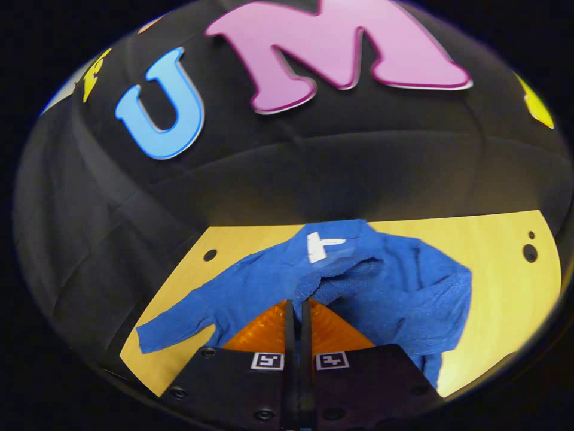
Straight-line distance, point x=321, y=259 to the small white neck label located at x=321, y=245: 1.6 in.
Measured from the camera, the small white neck label located at x=321, y=245 is 15.7 in away.
Of the pair point x=195, y=234 and point x=321, y=259, the one farther out is point x=195, y=234.
The range from the camera to point x=308, y=185 is 15.4 in.
Of point x=330, y=322 and point x=147, y=301, nearest the camera position is point x=330, y=322.
The 3D distance between point x=308, y=185 and point x=330, y=322 comes to 12.9 in.
Point x=237, y=356 is at a depth of 2.3 in.
